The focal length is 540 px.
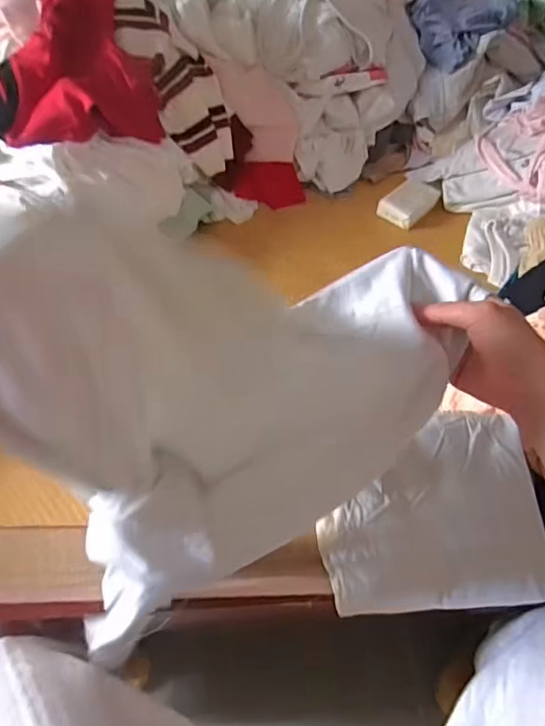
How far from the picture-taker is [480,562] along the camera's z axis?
52.7 cm

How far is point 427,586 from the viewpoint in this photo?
0.521 metres

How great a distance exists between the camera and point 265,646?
0.912 meters

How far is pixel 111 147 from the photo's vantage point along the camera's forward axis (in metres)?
0.737

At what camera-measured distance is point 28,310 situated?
223mm

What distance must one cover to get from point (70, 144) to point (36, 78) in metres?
0.091

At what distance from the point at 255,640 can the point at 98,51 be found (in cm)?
92.9

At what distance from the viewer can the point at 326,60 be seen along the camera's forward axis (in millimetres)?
896

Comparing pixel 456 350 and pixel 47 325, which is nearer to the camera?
pixel 47 325

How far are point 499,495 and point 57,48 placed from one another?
0.763 meters

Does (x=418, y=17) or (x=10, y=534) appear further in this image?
(x=418, y=17)

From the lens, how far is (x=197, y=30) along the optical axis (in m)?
0.803

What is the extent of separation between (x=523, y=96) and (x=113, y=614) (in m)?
0.998

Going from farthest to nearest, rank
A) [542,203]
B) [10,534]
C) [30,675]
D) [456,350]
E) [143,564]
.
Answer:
[542,203], [10,534], [30,675], [456,350], [143,564]

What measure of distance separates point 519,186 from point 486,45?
29.2cm

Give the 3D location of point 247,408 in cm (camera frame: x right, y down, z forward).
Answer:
(-1.6, 2.9, 34.9)

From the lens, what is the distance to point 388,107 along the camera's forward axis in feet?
3.074

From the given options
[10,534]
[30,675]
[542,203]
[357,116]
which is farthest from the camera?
[357,116]

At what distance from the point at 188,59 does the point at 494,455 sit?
2.258ft

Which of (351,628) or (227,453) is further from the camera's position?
(351,628)

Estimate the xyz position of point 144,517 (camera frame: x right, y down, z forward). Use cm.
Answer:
(-7.5, 9.1, 31.7)

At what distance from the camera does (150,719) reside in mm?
522

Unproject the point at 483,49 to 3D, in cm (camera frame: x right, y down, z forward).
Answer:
(37.7, -56.1, 93.9)
